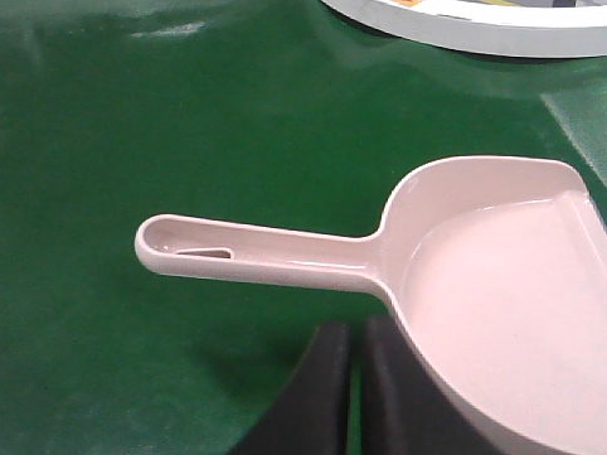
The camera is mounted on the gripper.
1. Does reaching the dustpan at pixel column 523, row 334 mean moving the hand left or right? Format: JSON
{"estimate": "right"}
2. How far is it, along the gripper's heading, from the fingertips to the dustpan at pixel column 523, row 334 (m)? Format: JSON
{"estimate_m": 0.207}
